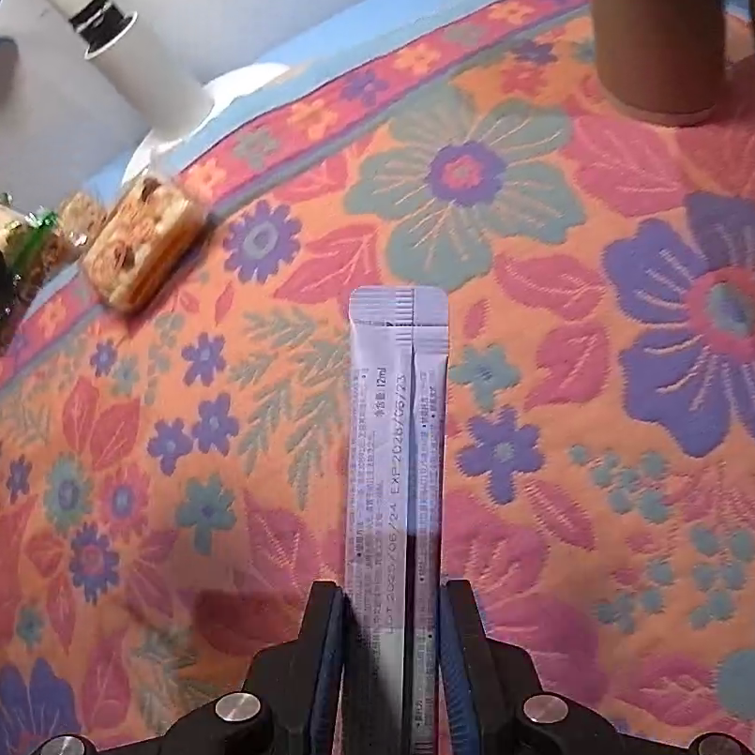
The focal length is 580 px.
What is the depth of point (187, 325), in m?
0.303
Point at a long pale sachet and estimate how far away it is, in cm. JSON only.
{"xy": [396, 481], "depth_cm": 12.2}
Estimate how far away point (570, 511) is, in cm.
20.1
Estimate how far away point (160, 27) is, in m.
0.341
